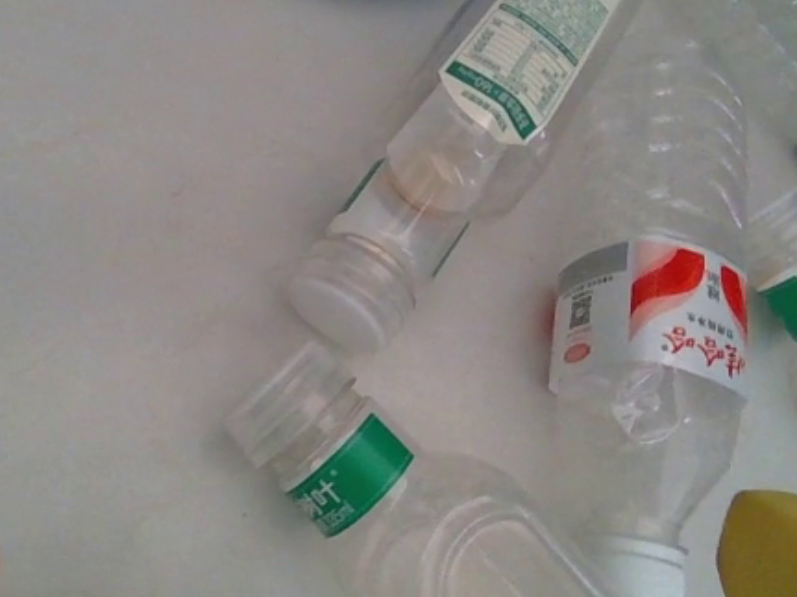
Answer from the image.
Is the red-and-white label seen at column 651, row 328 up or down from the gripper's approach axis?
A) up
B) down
B) down
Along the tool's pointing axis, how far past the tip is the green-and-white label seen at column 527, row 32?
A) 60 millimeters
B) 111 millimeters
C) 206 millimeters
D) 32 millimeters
C) 206 millimeters
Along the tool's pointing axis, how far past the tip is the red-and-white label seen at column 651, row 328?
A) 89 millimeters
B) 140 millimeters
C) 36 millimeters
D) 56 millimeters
B) 140 millimeters
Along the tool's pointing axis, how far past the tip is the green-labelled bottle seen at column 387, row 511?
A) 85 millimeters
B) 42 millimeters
A) 85 millimeters
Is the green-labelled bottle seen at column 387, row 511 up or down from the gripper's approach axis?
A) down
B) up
A) down
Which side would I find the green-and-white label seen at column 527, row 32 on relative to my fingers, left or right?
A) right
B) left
A) right
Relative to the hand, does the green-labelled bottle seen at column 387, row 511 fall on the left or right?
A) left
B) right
B) right
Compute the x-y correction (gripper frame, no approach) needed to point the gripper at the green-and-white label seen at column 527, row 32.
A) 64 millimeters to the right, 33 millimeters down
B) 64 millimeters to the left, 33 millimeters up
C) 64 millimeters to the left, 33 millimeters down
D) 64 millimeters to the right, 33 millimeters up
D) 64 millimeters to the right, 33 millimeters up
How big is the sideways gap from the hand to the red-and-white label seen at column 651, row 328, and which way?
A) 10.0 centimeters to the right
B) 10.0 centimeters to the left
A) 10.0 centimeters to the right
